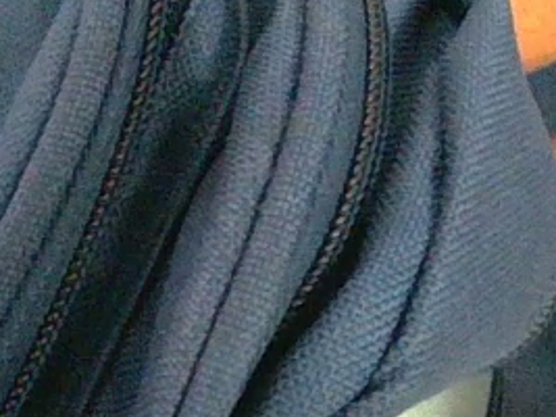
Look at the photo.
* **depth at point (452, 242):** 9.5 centimetres
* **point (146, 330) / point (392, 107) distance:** 3.9 centimetres
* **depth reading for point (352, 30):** 9.4 centimetres
